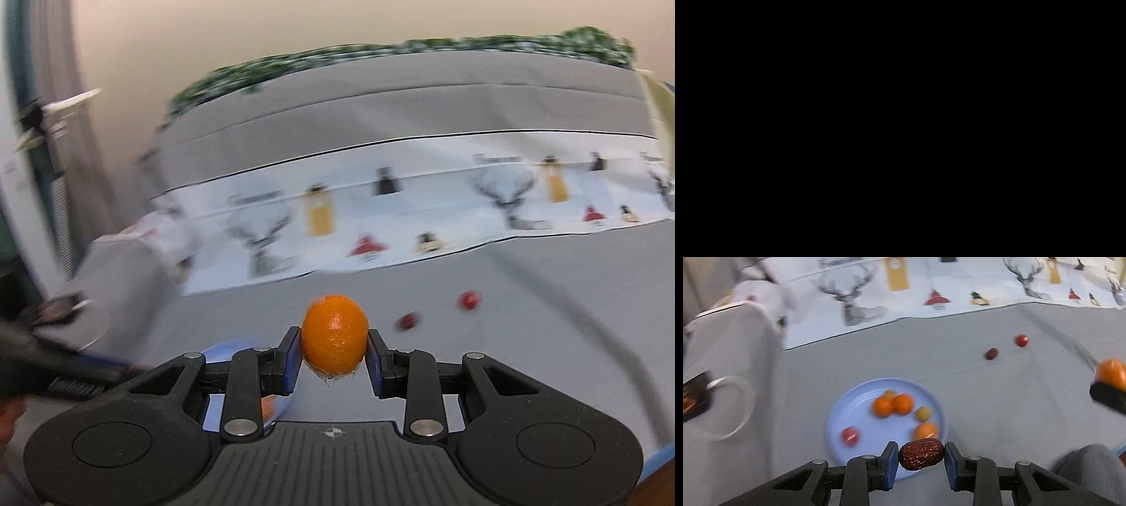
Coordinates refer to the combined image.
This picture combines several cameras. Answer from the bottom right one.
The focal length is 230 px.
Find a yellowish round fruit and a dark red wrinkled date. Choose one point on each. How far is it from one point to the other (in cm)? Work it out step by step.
Yellowish round fruit: pixel (922, 413), depth ≈ 39.5 cm
Dark red wrinkled date: pixel (921, 454), depth ≈ 13.9 cm
Offset across the image ≈ 0.2 cm
Depth offset = 39.5 - 13.9 = 25.6 cm
Straight-line distance = √(offset across the image² + depth offset²) = √(0.2² + 25.6²) = 25.6 cm
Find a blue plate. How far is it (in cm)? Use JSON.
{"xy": [843, 408], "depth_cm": 39.7}
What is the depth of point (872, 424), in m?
0.391
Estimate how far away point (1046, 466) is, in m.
0.343
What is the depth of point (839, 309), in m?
0.586
